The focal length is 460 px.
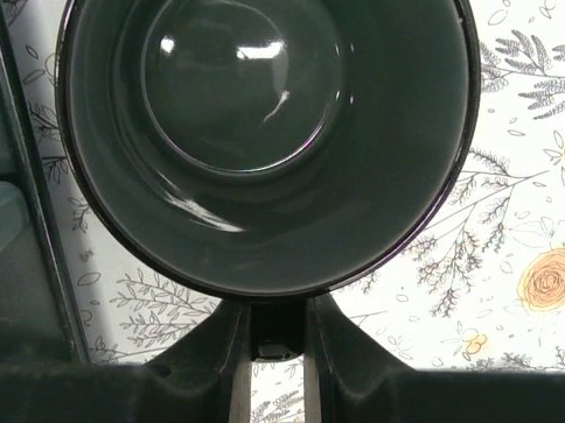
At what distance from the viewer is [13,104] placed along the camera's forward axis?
0.14 metres

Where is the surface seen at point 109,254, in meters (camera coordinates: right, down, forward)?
(-0.073, 0.018, 0.192)

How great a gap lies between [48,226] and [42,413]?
0.470 ft

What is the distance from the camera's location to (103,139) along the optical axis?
10.8 cm

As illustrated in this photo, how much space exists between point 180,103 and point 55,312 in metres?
0.12

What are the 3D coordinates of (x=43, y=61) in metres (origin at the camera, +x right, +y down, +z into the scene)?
(-0.085, -0.053, 0.164)

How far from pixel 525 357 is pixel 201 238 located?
224 millimetres

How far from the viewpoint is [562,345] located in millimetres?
258

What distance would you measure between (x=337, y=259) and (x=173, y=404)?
0.07 m

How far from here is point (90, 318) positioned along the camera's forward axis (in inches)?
7.91

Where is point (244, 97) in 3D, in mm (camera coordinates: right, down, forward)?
(-12, -35, 141)

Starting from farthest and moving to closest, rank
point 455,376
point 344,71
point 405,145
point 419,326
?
1. point 419,326
2. point 344,71
3. point 405,145
4. point 455,376

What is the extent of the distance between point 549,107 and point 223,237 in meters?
0.17

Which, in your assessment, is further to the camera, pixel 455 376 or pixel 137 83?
pixel 137 83

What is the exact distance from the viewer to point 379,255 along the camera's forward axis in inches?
4.22

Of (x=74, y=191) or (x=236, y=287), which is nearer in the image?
(x=236, y=287)

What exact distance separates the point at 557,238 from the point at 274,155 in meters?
0.17

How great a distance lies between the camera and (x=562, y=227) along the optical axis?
0.23 meters

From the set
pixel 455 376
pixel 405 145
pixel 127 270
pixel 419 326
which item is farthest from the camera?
pixel 419 326

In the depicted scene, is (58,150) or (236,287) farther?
(58,150)

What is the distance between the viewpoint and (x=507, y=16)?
0.19 metres

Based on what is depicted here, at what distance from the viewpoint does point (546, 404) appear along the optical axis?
0.105ft

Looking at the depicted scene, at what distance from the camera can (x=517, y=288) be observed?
237mm
